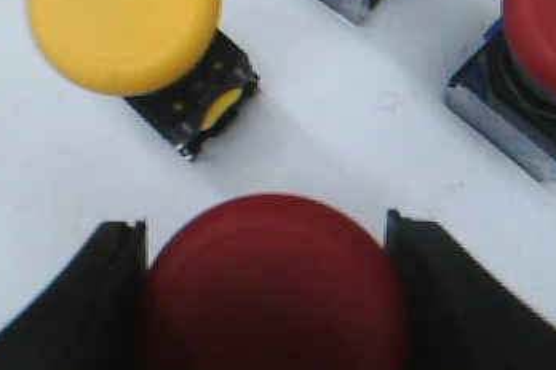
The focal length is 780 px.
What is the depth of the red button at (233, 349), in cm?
10.3
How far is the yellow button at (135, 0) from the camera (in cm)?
15.2
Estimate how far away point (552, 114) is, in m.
0.171
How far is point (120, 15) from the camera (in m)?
0.150
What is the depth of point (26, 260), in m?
0.216
